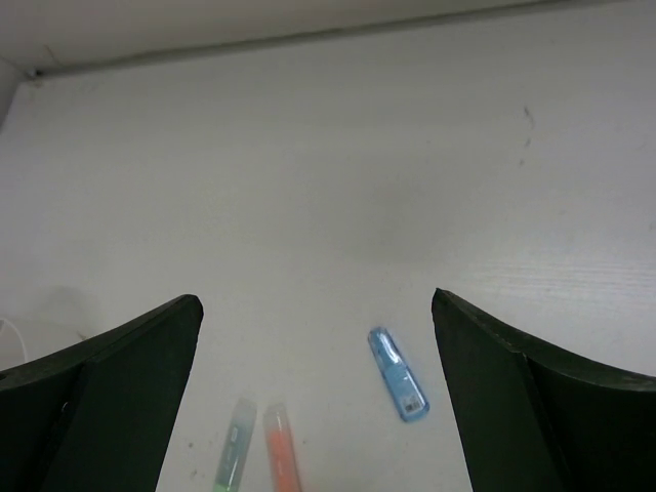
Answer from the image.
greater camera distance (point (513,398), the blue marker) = The blue marker.
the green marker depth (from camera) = 39.9 centimeters.
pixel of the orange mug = Not visible.
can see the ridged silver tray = No.
